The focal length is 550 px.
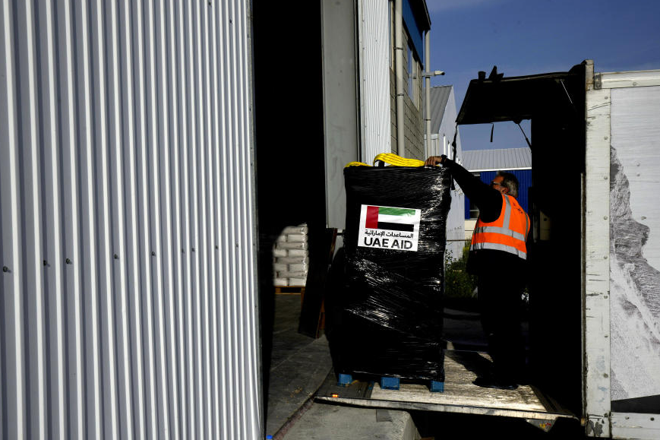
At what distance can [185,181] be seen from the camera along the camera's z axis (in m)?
2.71

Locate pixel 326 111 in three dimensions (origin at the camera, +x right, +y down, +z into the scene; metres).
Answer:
(-0.05, -1.40, 7.04)

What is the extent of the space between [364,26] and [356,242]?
13.7 feet

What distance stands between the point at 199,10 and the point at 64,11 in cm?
110

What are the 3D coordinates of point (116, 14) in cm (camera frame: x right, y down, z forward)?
(-89, -86, 227)

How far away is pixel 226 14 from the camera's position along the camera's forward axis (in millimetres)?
3269

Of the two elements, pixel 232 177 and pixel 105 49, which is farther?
pixel 232 177

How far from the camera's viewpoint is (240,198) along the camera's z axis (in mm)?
3333

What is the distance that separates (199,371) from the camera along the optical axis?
2803mm

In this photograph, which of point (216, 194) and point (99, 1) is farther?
point (216, 194)

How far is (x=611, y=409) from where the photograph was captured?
3777mm

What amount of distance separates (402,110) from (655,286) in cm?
726

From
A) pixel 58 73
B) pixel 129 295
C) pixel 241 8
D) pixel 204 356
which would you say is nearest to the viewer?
pixel 58 73

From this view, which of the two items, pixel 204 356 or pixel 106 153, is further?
pixel 204 356

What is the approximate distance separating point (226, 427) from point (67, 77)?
2.03 meters

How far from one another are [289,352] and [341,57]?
3748mm

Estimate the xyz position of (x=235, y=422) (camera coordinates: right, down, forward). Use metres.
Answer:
(-0.55, 1.18, 3.16)

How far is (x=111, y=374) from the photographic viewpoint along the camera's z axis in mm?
2149

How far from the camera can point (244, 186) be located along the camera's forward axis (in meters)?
3.39

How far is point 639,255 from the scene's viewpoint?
369 cm

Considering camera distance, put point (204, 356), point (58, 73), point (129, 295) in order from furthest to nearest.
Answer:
point (204, 356) → point (129, 295) → point (58, 73)

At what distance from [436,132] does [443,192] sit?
19.0 metres

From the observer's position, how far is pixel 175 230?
2.63 meters
